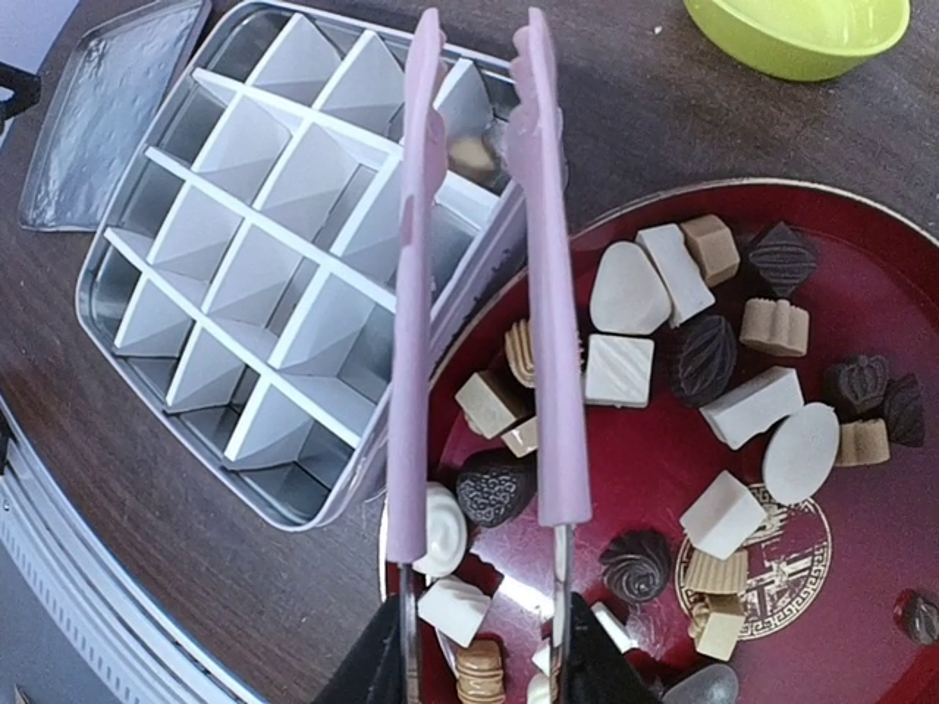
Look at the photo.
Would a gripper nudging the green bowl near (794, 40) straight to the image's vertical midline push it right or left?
left
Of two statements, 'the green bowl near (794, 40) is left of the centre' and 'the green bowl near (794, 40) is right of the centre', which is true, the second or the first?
the second
